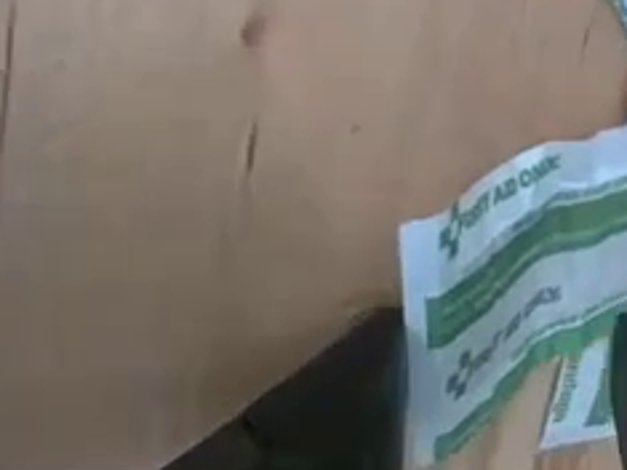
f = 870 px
Query: How long would a straight line from the surface at 108,319 to the surface at 137,412 be? No need to be exact.
Result: 1 centimetre.
Query: Say which is nearer to the lens: the surface at 326,393 or the surface at 518,89.
A: the surface at 518,89 B: the surface at 326,393
Result: B: the surface at 326,393
Query: Give me the range from the camera to the surface at 110,20.
A: 8 centimetres B: 4 centimetres C: 2 centimetres D: 1 centimetre
Result: A: 8 centimetres
Query: Estimate depth: the surface at 137,412.
A: 9 centimetres B: 31 centimetres C: 17 centimetres D: 5 centimetres
Result: A: 9 centimetres
Query: What is the distance between the camera and the surface at 441,289?
A: 11 centimetres B: 17 centimetres
Result: A: 11 centimetres
